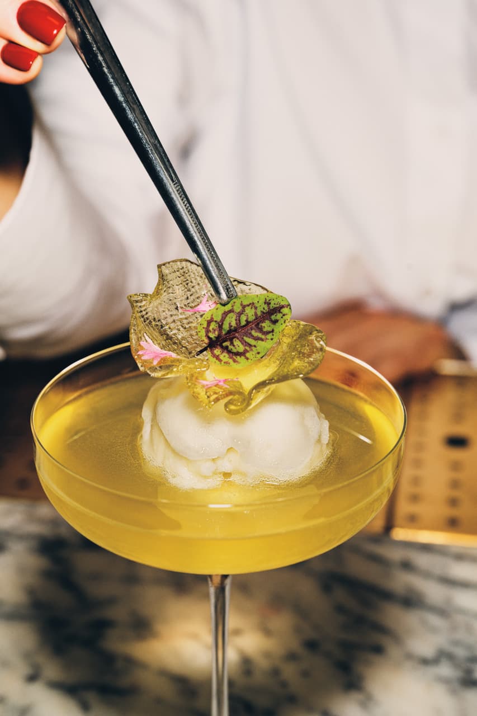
For the log: distance between the leaf garnish seen at 220,338 and the surface at 184,442? Answer: 1.1 inches.
Tell me how far into the scene the leaf garnish seen at 220,338 sits, measured from the camera. Answer: 10.7 inches.
What's the depth of the surface at 184,442 in this frame? Answer: 10.9 inches.
Estimate the camera's range to the surface at 97,598. Answer: 14.8 inches.
